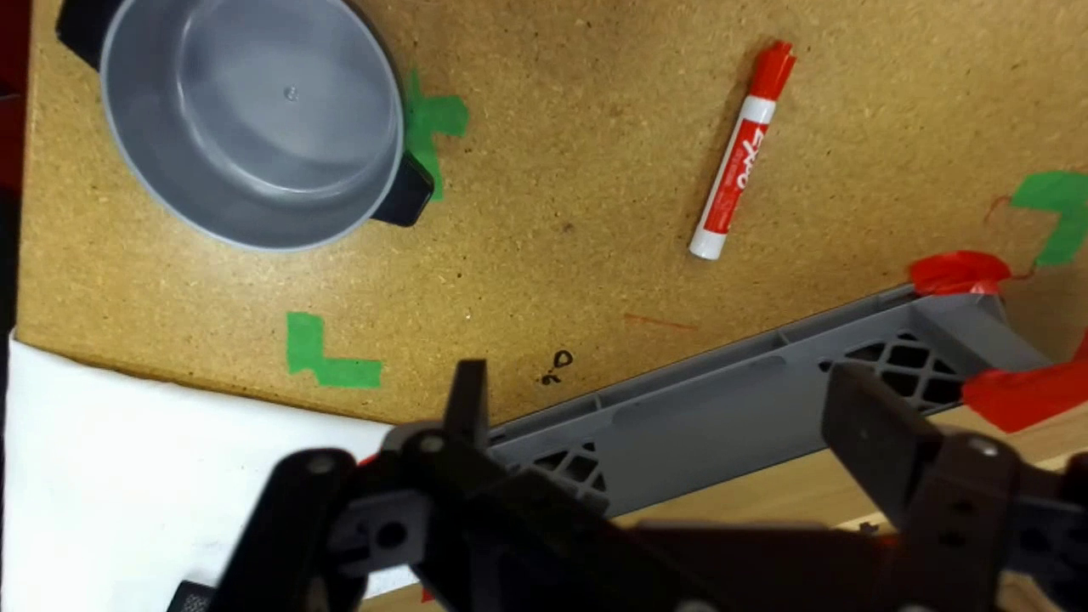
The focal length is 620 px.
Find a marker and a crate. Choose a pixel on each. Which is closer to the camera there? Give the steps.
Marker: pixel (743, 157), depth ≈ 34.0 cm
Crate: pixel (722, 426), depth ≈ 38.5 cm
Depths: 34.0 < 38.5
Closer to the camera: marker
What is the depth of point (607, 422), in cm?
42.1
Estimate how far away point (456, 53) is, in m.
0.32
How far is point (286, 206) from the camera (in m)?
0.34
